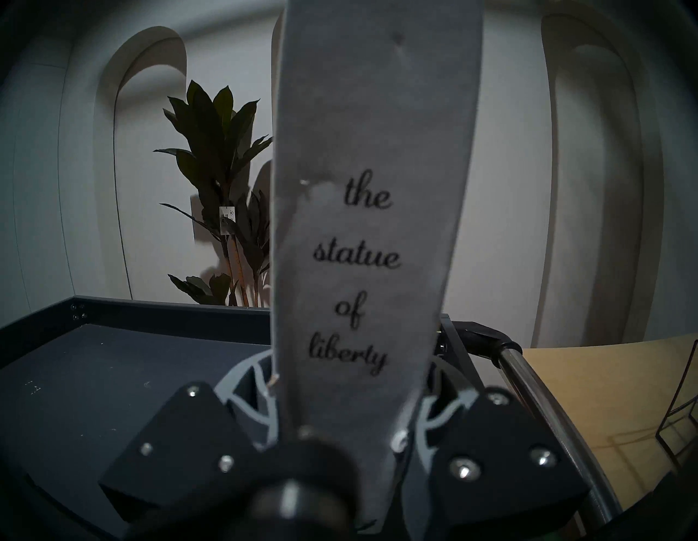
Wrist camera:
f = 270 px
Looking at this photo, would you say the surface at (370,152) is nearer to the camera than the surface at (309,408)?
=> yep
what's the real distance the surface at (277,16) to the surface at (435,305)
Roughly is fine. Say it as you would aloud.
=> one thousand six hundred twenty-eight millimetres
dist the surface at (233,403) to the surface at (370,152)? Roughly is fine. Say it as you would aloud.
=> seventy-eight millimetres
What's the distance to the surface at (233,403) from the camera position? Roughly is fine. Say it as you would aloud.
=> seventy-four millimetres
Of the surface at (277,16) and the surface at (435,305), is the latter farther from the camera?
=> nope
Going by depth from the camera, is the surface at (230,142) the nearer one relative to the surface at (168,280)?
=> yep
